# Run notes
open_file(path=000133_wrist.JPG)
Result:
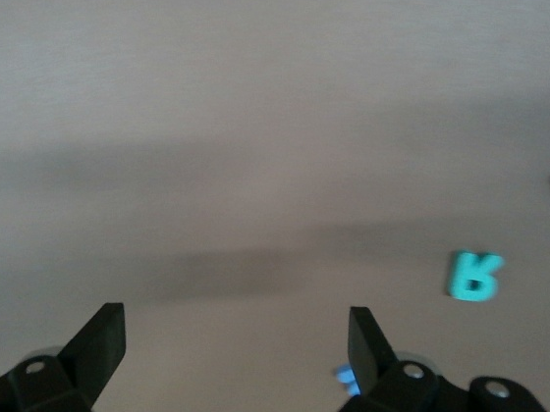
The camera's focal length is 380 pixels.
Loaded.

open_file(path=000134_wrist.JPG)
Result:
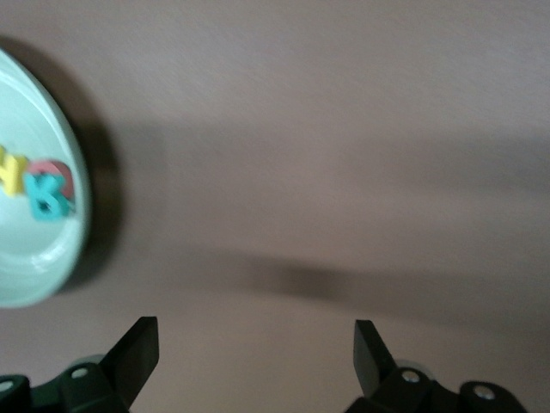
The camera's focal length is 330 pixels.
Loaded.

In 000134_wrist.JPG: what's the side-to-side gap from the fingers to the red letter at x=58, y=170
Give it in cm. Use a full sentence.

The lateral move that lines the hand up with the red letter at x=58, y=170 is 14.1 centimetres left.

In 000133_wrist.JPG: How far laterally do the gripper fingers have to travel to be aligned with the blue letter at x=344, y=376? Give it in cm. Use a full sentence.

Seen from the wrist camera, the blue letter at x=344, y=376 is offset from the fingertips by 7.0 centimetres right.

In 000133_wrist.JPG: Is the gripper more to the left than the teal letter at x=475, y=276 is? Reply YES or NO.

YES

